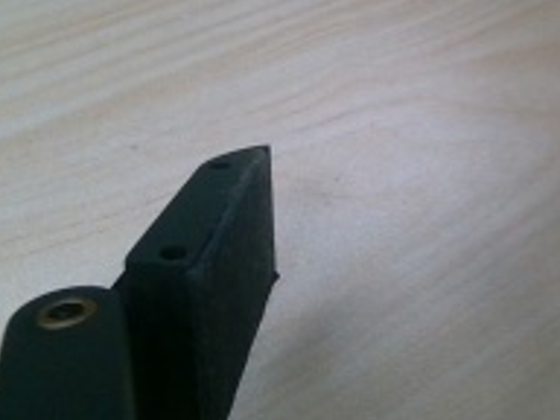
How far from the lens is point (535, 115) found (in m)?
0.134

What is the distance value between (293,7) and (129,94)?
45 millimetres

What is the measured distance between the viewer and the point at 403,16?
0.502 feet

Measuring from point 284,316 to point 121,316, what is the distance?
0.055 m

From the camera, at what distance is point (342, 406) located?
0.113m

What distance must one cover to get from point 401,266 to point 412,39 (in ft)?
0.194

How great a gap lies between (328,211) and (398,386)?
0.038 m

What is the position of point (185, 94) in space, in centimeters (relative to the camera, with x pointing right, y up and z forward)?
(-2.1, 2.7, 15.1)

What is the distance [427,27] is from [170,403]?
4.38 inches

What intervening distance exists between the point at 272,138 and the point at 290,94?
1.2 centimetres

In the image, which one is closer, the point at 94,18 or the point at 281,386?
the point at 281,386

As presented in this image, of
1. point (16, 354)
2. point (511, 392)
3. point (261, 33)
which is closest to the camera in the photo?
point (16, 354)

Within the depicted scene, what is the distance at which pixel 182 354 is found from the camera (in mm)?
73

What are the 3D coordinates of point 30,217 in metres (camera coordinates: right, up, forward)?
(-0.050, -0.001, 0.140)

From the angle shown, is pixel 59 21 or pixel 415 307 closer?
pixel 415 307

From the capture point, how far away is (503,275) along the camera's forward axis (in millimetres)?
119

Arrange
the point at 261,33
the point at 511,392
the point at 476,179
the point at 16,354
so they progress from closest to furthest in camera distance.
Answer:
the point at 16,354 → the point at 511,392 → the point at 476,179 → the point at 261,33

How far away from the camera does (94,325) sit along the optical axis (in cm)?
6.9

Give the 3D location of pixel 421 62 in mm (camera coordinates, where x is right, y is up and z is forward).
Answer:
(34, 35, 145)

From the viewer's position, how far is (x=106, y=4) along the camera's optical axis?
168mm

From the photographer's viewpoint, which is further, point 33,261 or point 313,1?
point 313,1

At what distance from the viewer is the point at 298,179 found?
135 millimetres

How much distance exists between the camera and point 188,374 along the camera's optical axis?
0.073 metres
